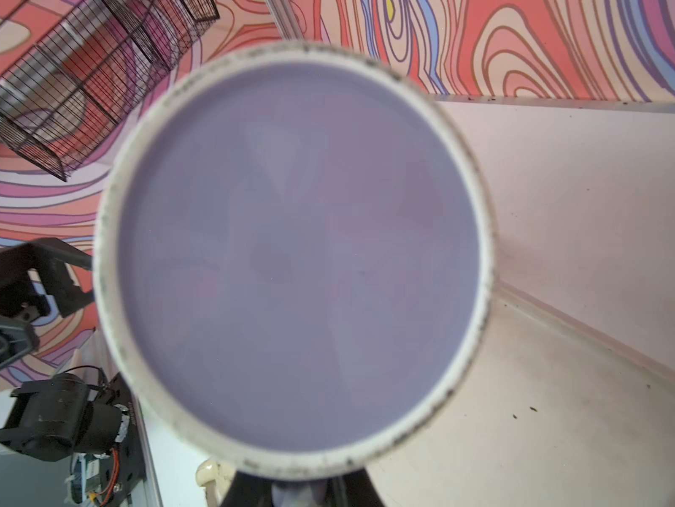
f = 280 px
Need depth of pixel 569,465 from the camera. Approximately 242 mm.
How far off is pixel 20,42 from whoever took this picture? Approximately 371 mm.
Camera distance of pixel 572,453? Approximately 245 mm.
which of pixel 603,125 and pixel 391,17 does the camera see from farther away Pixel 391,17.
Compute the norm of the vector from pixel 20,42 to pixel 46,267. Approximately 444 mm.
